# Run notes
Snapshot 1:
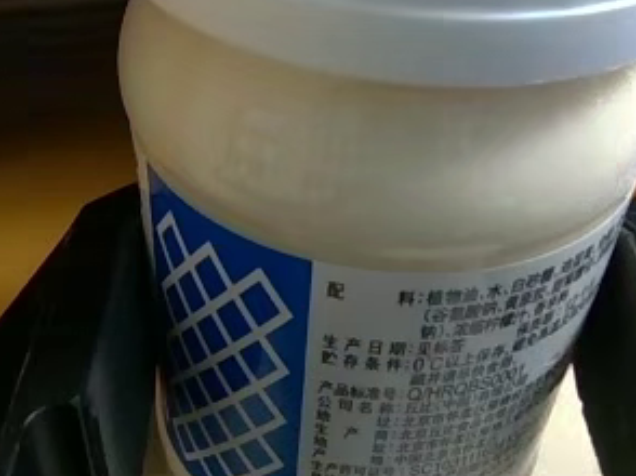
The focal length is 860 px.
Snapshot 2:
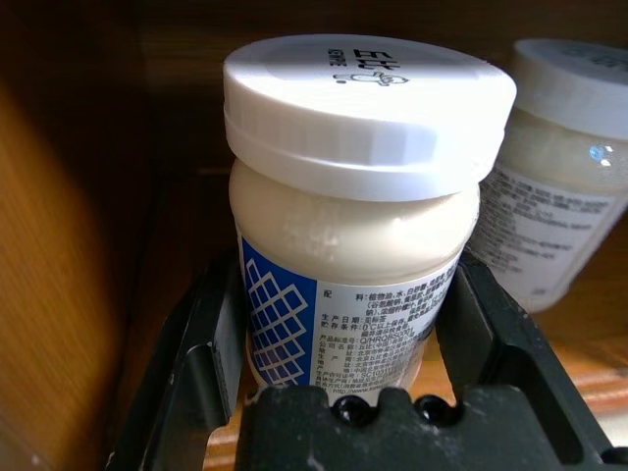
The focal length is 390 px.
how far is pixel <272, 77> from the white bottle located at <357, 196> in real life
2.5 cm
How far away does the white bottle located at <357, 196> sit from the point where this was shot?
5.8 cm
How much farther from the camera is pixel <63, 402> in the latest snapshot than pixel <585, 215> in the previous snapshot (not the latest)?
2.2 cm
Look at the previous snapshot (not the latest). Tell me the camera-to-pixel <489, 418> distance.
8.5 cm
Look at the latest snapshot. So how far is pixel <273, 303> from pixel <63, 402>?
6.0 cm
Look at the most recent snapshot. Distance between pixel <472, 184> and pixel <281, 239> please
3.3 cm
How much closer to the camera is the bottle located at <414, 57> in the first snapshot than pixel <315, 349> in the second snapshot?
2.3 cm
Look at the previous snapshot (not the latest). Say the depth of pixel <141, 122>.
7.3 cm
